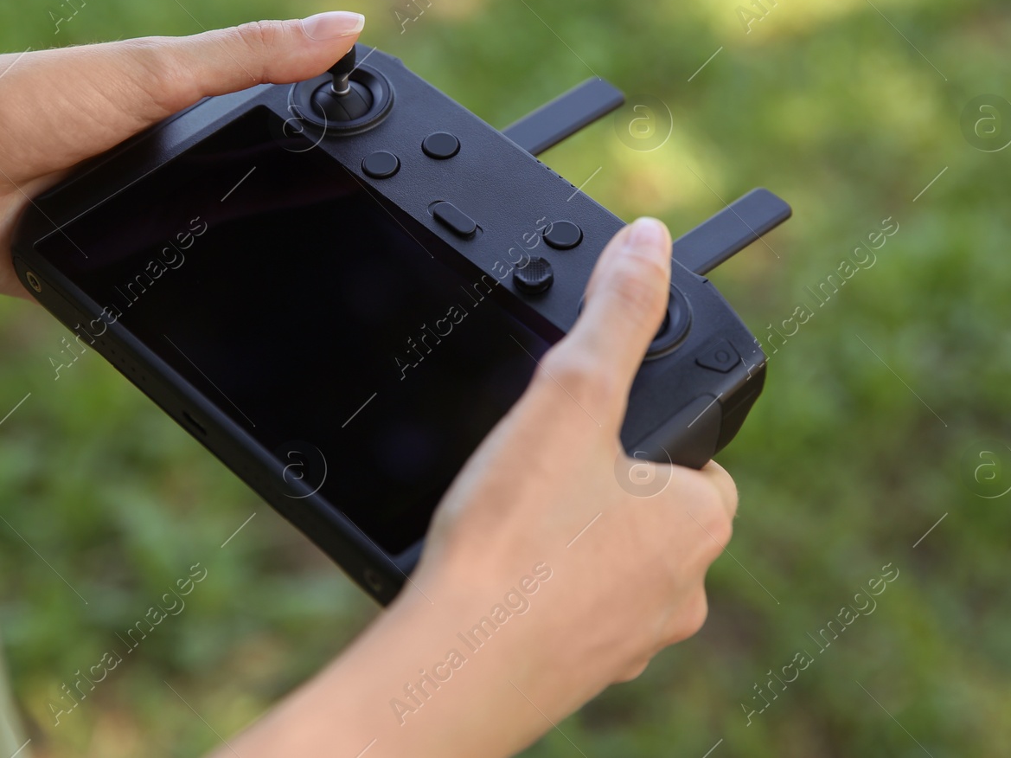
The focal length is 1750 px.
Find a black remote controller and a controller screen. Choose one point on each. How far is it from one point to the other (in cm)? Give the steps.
Black remote controller: pixel (378, 256), depth ≈ 42.7 cm
Controller screen: pixel (311, 319), depth ≈ 41.7 cm
Gap in the image plane ≈ 2.2 cm
Depth gap = 42.7 - 41.7 = 1.0 cm
Total distance = √(gap in the image plane² + depth gap²) = √(2.2² + 1.0²) = 2.4 cm
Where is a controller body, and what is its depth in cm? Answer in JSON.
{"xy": [439, 213], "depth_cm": 42.7}
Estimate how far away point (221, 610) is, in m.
0.598
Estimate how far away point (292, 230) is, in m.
0.430
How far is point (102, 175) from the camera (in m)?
0.445
